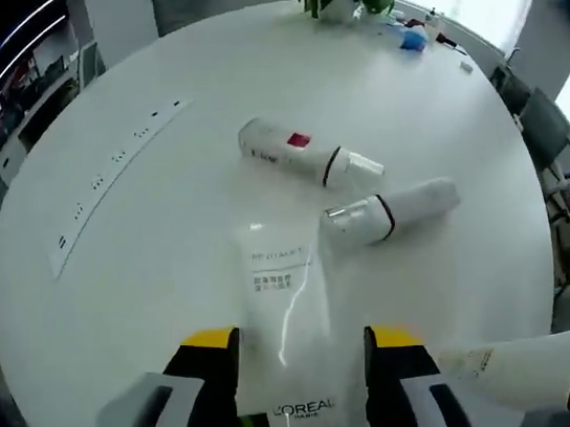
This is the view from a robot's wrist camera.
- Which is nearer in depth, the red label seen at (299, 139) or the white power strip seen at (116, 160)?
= red label
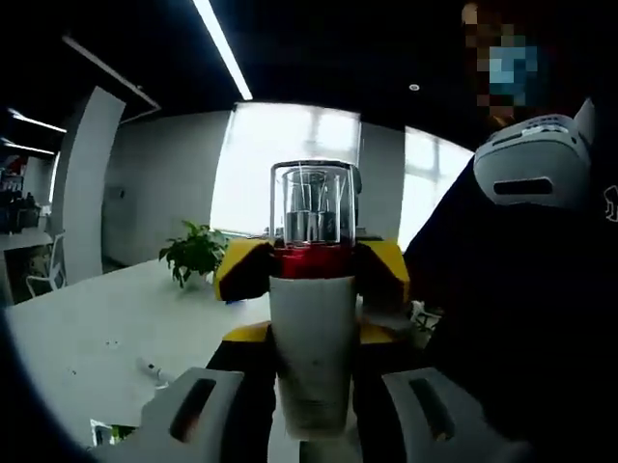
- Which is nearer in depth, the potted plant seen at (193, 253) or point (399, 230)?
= potted plant seen at (193, 253)
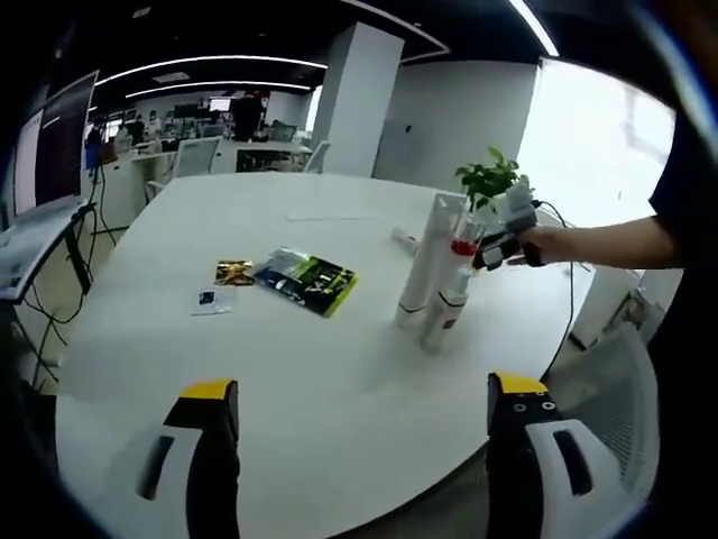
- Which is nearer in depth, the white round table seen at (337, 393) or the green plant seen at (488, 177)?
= white round table
